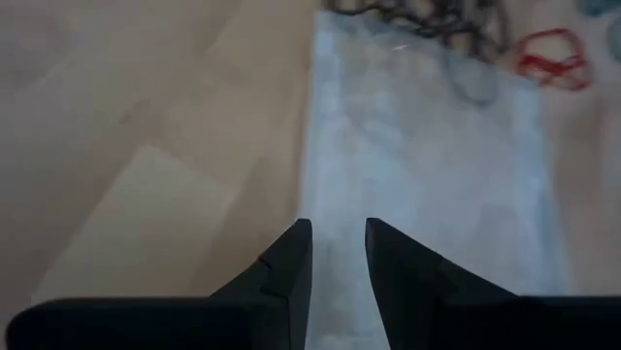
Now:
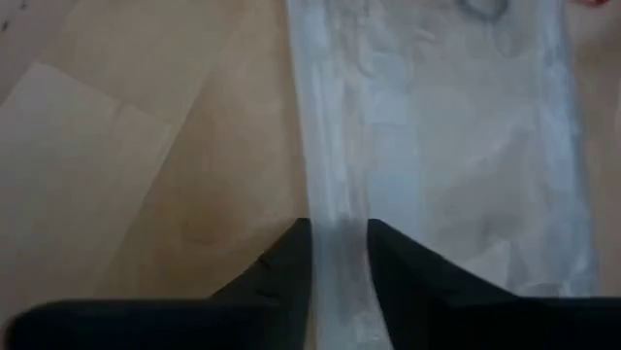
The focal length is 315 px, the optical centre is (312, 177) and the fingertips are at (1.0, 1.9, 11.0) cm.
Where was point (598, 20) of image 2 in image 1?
[577, 102]
